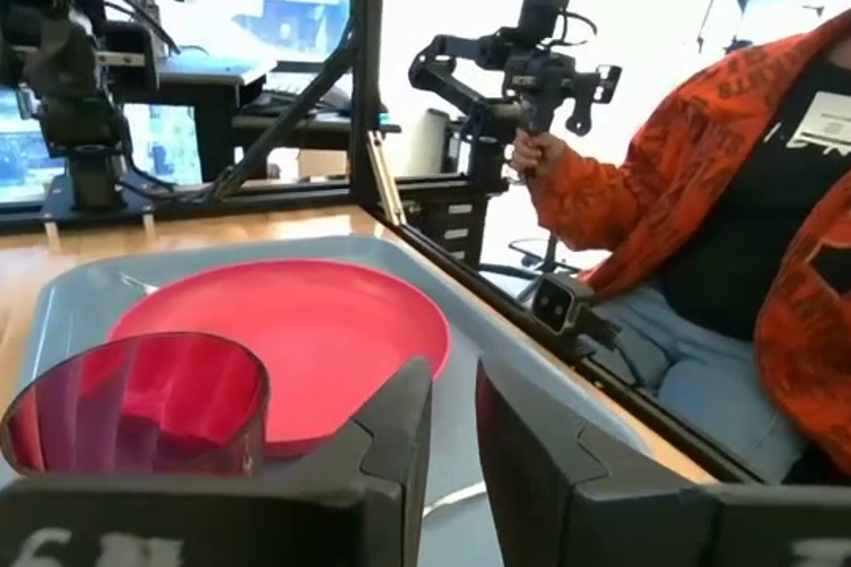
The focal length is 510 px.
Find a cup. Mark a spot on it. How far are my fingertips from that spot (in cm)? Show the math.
Where the fingertips would meet: pixel (450, 377), depth ≈ 11.0 cm
Cup: pixel (139, 400), depth ≈ 24.5 cm
Ahead = object depth - fingertip depth = 24.5 - 11.0 = 13.5 cm
Right of the fingertips ≈ -13.8 cm
Down from the fingertips ≈ 3.6 cm
Total distance = √(ahead² + right² + down²) = √(13.5² + (-13.8)² + 3.6²) = 19.6 cm
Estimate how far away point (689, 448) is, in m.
0.364
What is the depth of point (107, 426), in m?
0.235
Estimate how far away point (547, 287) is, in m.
0.480
